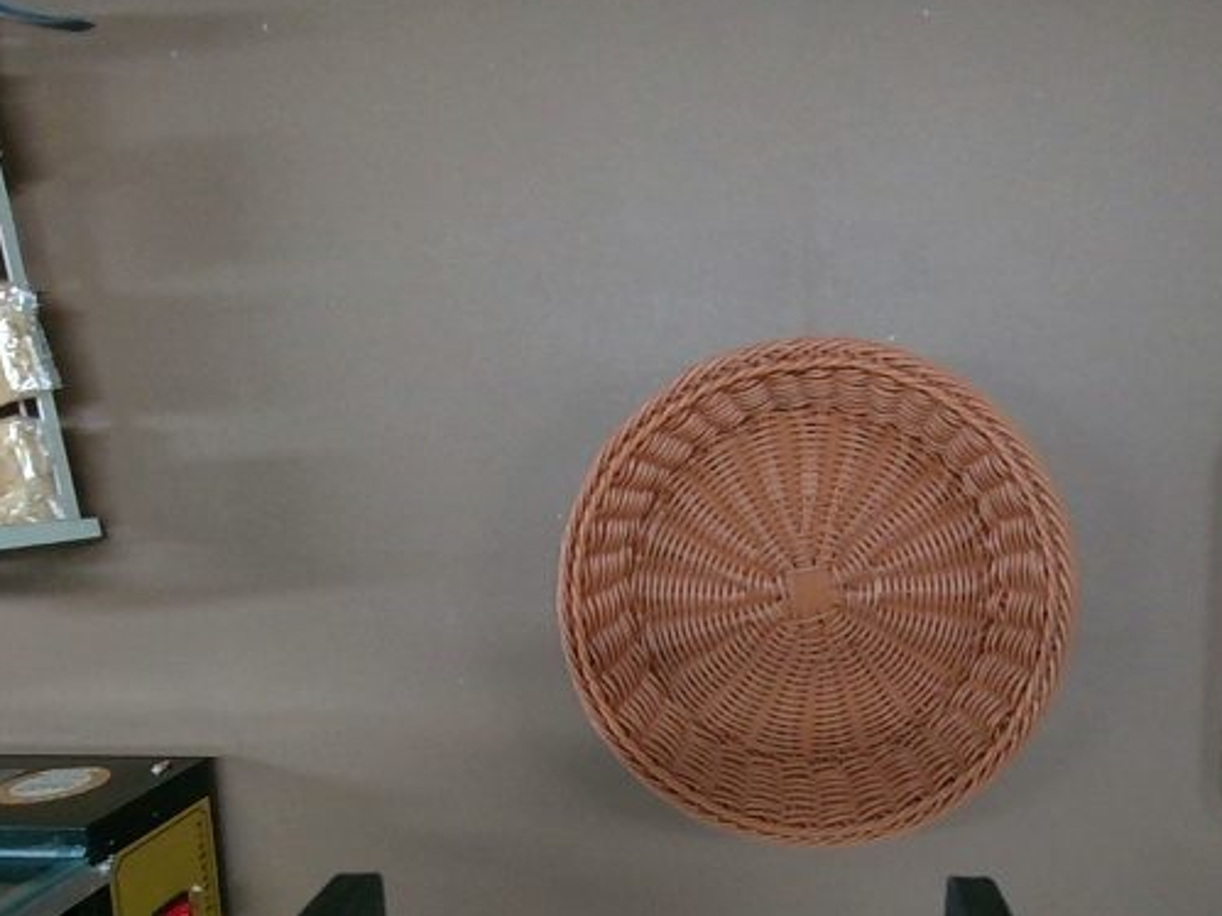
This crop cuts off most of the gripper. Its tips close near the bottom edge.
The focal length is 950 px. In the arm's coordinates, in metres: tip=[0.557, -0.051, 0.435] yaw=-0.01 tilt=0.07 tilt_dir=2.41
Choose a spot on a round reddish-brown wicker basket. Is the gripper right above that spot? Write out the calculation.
Round reddish-brown wicker basket: at (816, 584)
Going straight down, the gripper lands at: (754, 586)
Offset right in the image ≈ 0.038 m
Offset up in the image ≈ 0.001 m
Image right, in the arm's axes = (cos(yaw), sin(yaw)) = (cos(-0.01), sin(-0.01)) = (1.000, -0.010)
Image up, in the arm's axes = (-sin(yaw), cos(yaw)) = (0.010, 1.000)
Move = offset right × image right + offset up × image up = 0.038 × (1.000, -0.010) + 0.001 × (0.010, 1.000) = (0.038, 0.001) m
New position = tip + move = (0.557, -0.051) + (0.038, 0.001) = (0.595, -0.050) m
Distance to move = √(0.038² + 0.001²) = 0.038 m
Lined up (within 0.02 m)? 0.038 ≥ 0.02, so no
